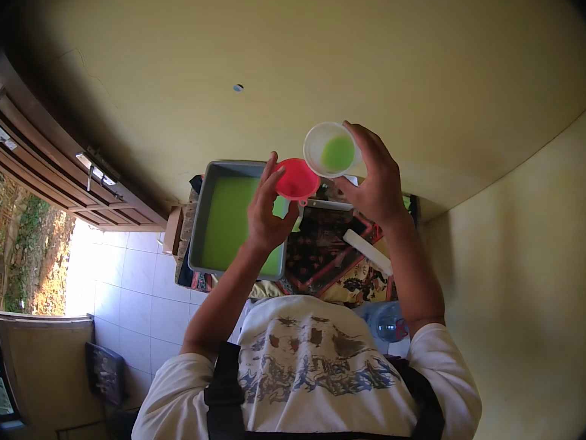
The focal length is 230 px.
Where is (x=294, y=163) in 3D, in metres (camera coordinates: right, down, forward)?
(0.002, -0.099, 0.400)

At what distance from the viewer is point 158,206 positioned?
3.718ft

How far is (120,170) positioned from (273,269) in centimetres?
77.2

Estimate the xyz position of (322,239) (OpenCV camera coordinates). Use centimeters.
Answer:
(10.7, 7.3, 84.9)

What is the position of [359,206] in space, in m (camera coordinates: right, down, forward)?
(0.100, -0.020, 0.339)

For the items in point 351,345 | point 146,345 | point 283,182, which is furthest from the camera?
point 146,345

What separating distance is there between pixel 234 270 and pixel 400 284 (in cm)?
31.1

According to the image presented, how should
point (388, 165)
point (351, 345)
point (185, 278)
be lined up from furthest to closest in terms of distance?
point (185, 278) → point (351, 345) → point (388, 165)

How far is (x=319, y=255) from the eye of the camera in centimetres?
83.8

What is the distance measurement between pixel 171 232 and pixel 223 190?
54.3 cm

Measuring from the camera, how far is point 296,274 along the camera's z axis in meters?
0.813

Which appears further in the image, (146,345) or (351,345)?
(146,345)

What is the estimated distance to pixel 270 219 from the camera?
15.57 inches

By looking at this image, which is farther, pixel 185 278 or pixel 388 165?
pixel 185 278

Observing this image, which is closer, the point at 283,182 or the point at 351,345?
the point at 351,345

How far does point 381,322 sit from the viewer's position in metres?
1.136

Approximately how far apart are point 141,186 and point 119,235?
3.061 feet

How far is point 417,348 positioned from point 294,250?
1.927 ft

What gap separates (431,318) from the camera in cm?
37.5

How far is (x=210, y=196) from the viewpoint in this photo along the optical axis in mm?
798

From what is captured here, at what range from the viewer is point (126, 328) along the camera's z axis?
1.292 m

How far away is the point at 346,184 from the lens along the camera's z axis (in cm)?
34.6

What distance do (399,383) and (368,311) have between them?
1.325 m
